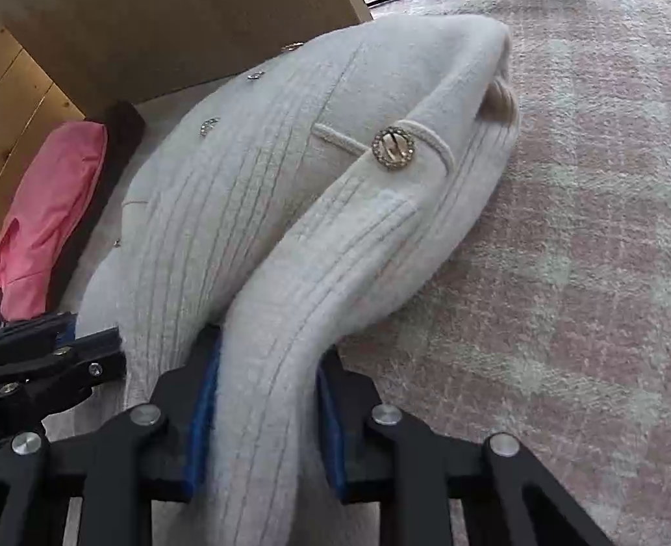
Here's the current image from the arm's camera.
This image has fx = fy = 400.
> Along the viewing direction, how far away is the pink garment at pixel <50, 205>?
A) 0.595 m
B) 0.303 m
B)
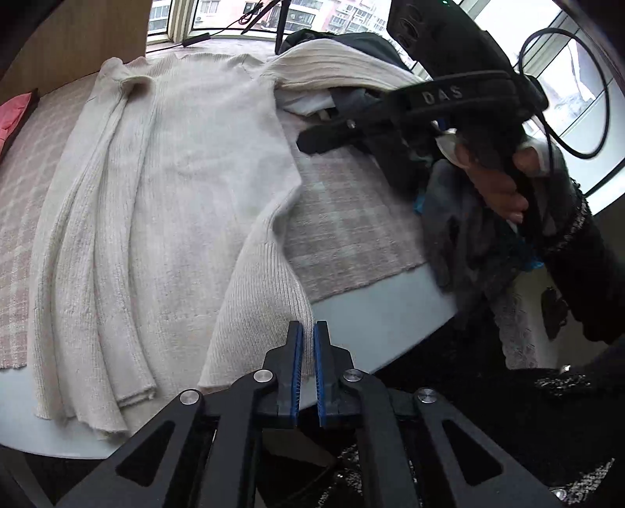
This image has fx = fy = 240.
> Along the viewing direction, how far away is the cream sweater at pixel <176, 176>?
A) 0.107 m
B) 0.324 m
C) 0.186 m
C)
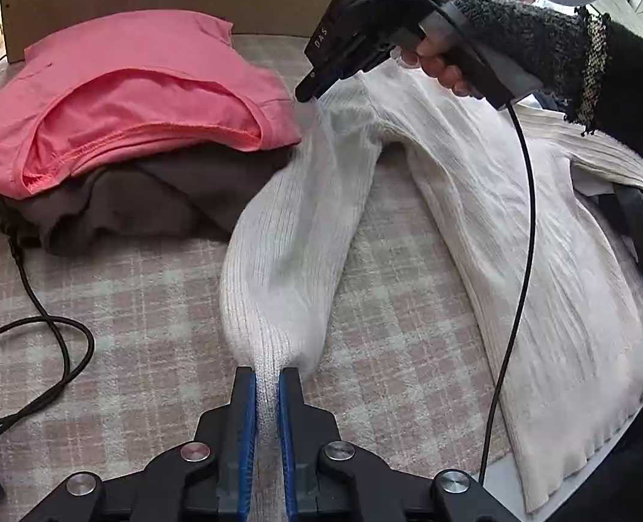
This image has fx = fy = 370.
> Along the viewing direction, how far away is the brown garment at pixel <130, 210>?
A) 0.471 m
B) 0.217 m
B)
